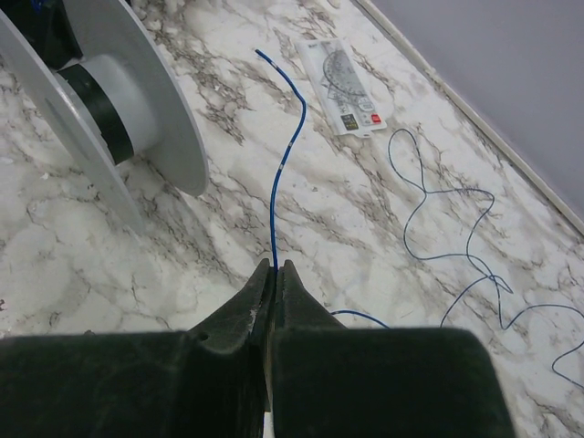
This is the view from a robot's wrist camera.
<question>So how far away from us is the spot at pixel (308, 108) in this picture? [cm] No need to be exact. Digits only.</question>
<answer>48</answer>
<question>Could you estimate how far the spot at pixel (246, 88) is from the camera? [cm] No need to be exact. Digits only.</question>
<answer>47</answer>
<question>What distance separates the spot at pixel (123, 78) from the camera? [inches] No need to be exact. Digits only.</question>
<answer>11</answer>
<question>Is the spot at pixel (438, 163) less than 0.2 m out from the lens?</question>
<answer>no</answer>
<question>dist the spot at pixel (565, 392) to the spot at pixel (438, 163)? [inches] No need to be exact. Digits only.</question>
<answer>12</answer>
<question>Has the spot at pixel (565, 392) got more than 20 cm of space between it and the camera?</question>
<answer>yes</answer>
